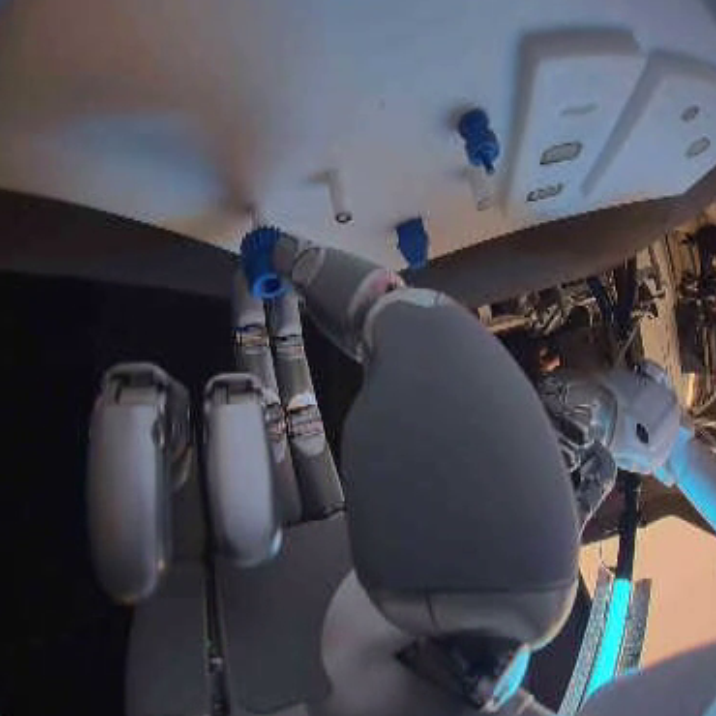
Would you say the point at 285,153 sits under 20 cm away from the camera? yes
I need to know if the point at 360,248 is closer than 10 cm to the camera. no
What depth would a depth sensor at the camera report for the point at 169,161 (centimetres)? 6.9
For this image, determine the depth of the point at 378,122. Use centimetres. 8.4
Do you think the point at 387,142 or the point at 235,130 is closer to the camera? point at 235,130
What's the camera's distance to the point at 177,169 (centimetres)? 7.4
In three-dimensional space, how far apart are the point at 387,142 and the point at 378,122 (centimetres)? 1.2
Tell me the distance between the point at 360,248 and the point at 285,153. Use centimetres. 10.2
